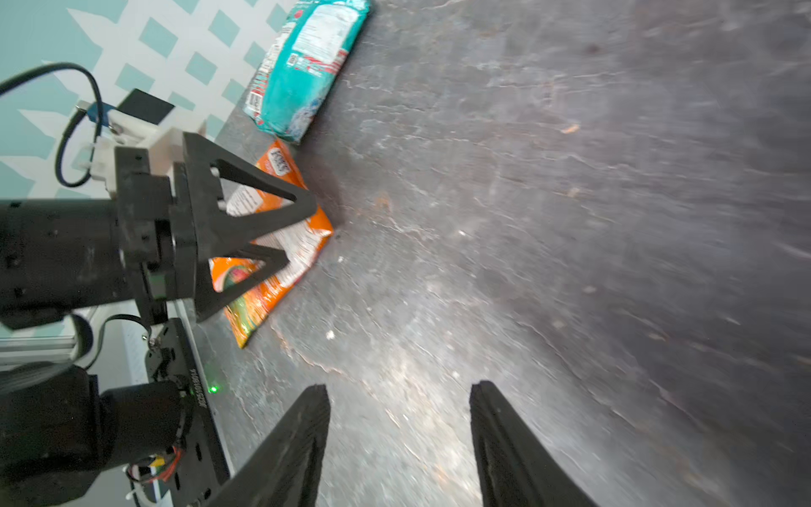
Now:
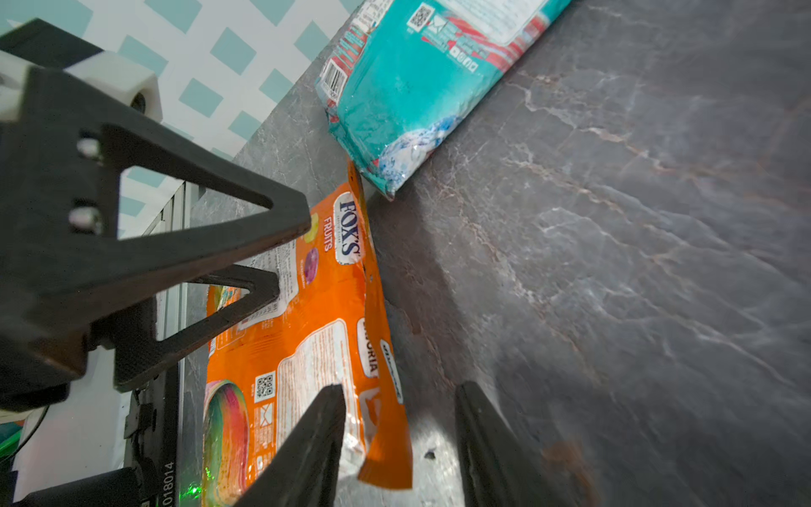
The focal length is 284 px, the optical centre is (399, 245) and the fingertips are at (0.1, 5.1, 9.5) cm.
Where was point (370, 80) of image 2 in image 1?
[275, 94]
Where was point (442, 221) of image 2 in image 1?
[324, 146]
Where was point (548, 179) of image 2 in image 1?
[360, 111]
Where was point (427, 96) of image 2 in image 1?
[303, 93]
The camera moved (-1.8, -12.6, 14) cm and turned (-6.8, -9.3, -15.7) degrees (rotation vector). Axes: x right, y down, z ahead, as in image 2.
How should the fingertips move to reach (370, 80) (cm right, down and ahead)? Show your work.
In image 1: (275, 94)
Lens distortion: small, but non-square pixels can throw off triangulation
Depth by eye ≈ 16.1 cm
Right of the camera ≈ -1.6 cm
Down from the camera ≈ -8.7 cm
From the fingertips = (right, down, depth) - fingertips = (-1.6, -8.7, 16.1) - (0.1, 5.1, 9.5) = (-1.7, -13.8, 6.6) cm
Would the fingertips close on that exact spot? no
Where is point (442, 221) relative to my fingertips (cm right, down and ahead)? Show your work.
In image 1: (324, 146)
Lens distortion: small, but non-square pixels can throw off triangulation
Depth by eye ≈ 14.1 cm
Right of the camera = (x - centre x) × depth / focal length = (442 - 399) × 14.1 / 284 = 2.1 cm
Down from the camera = (y - centre y) × depth / focal length = (221 - 245) × 14.1 / 284 = -1.2 cm
From the fingertips = (right, down, depth) - fingertips = (2.1, -1.2, 14.1) - (0.1, 5.1, 9.5) = (2.0, -6.3, 4.6) cm
Would the fingertips close on that exact spot? no
